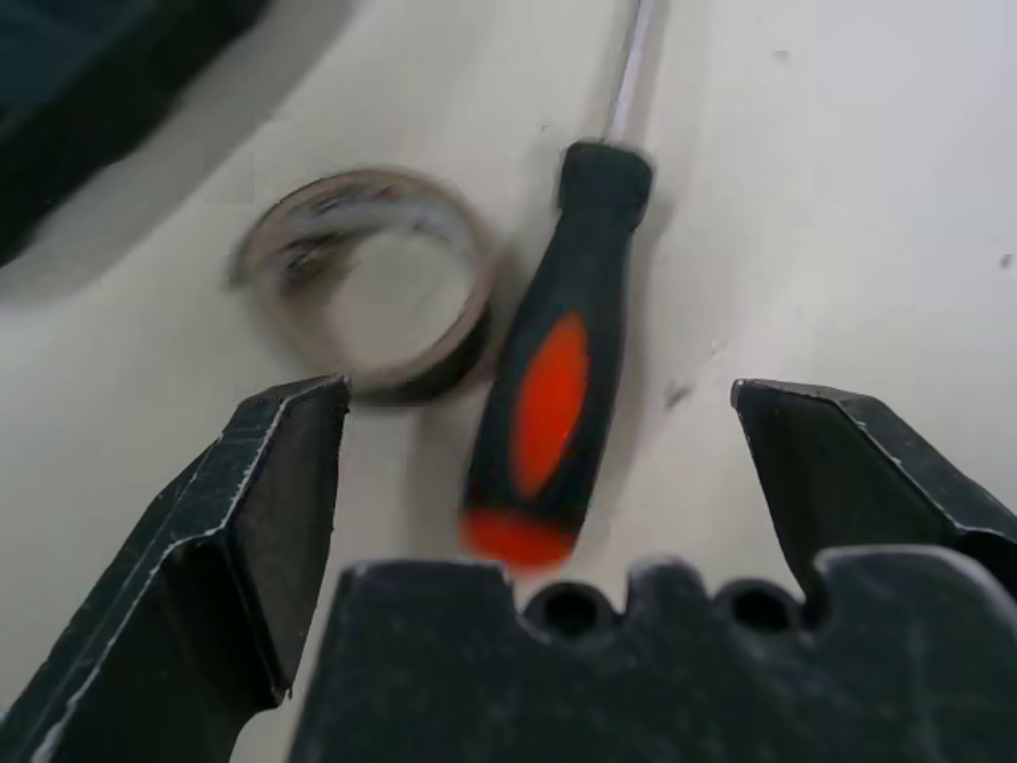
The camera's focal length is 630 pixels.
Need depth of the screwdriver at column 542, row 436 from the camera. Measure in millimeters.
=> 122 millimeters
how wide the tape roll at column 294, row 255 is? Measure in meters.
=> 0.058 meters
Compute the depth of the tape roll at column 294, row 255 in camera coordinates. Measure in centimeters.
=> 14.0 centimeters
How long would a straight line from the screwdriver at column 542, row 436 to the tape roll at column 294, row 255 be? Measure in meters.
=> 0.069 meters
